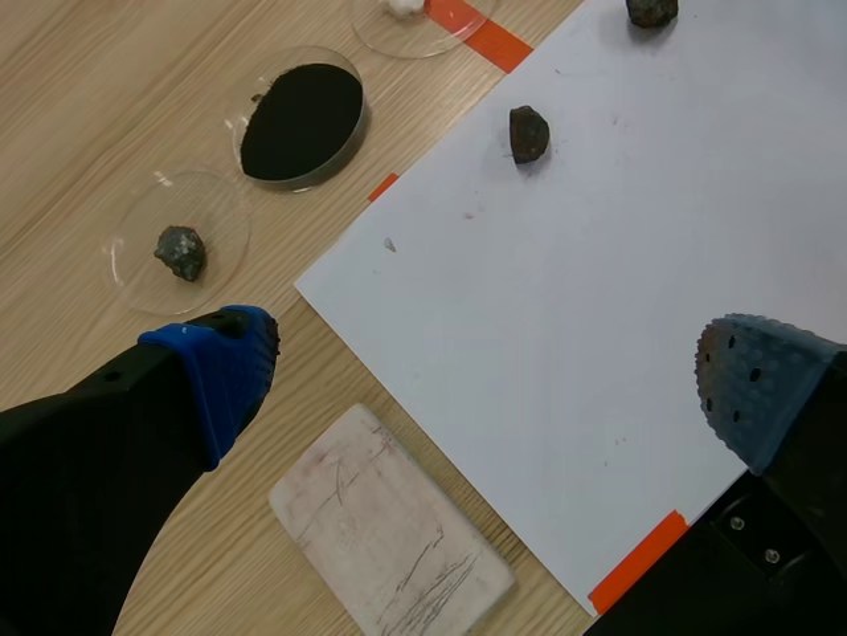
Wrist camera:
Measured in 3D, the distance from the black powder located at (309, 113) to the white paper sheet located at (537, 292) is 6.6 inches.
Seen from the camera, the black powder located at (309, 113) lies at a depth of 11.7 inches.
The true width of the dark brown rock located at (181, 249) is 1.1 inches.
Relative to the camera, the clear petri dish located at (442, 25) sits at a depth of 11.7 inches.
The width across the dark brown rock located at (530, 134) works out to 0.8 inches.
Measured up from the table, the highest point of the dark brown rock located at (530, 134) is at 0.8 inches.
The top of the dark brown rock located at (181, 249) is 0.8 inches above the table.
